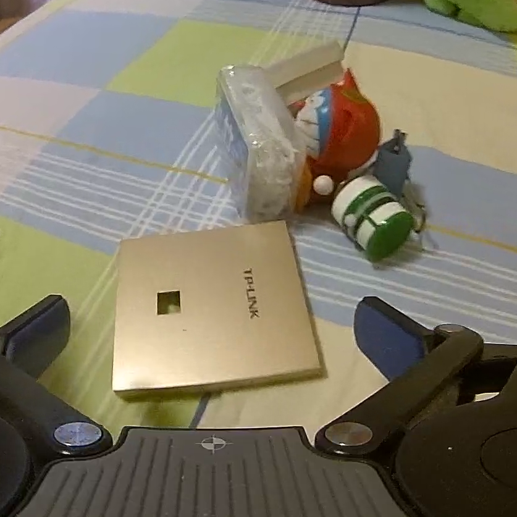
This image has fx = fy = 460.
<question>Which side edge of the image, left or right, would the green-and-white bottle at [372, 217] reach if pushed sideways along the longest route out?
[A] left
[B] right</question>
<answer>A</answer>
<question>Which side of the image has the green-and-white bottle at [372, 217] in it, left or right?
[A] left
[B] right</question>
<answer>B</answer>
